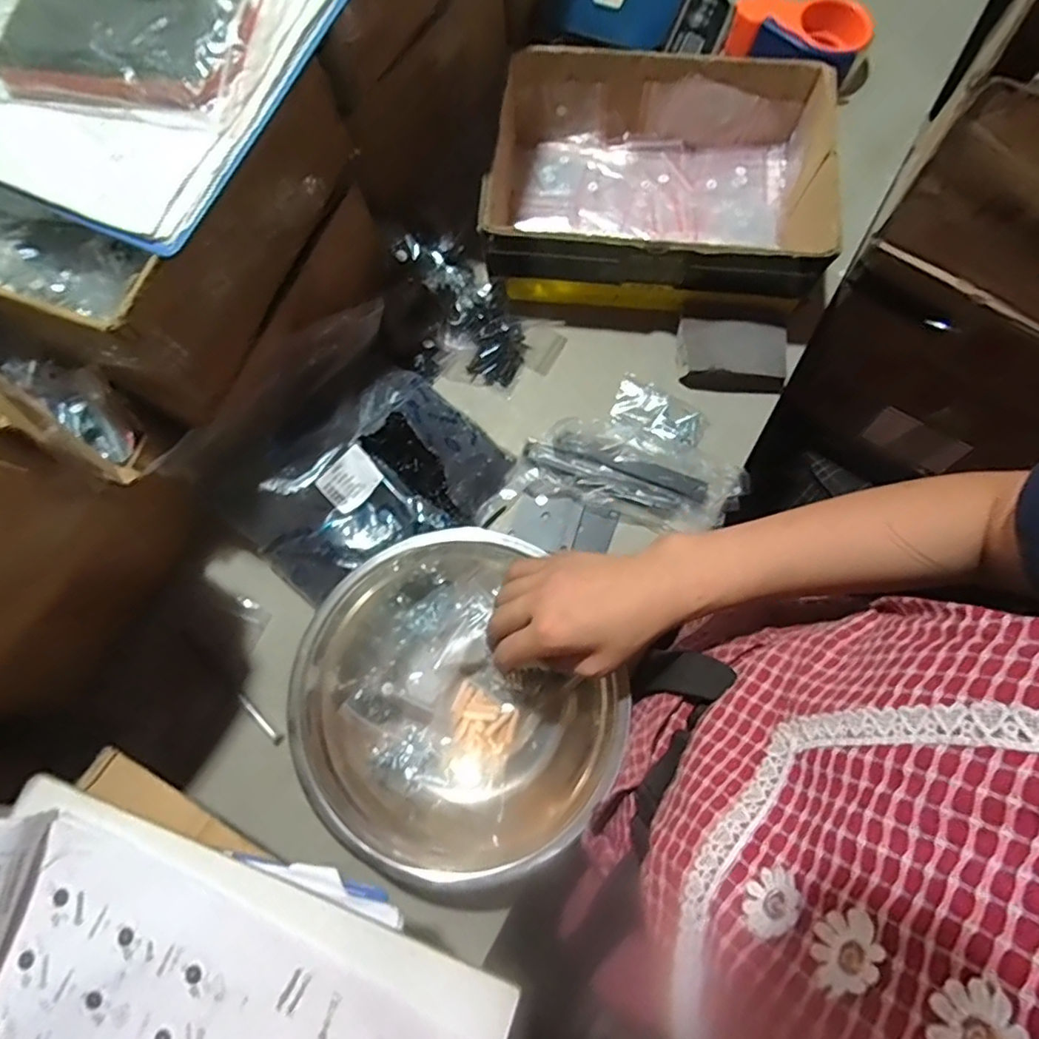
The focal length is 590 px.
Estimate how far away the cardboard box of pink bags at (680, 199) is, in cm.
56.4
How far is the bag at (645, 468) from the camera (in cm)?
53.2
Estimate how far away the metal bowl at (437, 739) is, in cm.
48.1
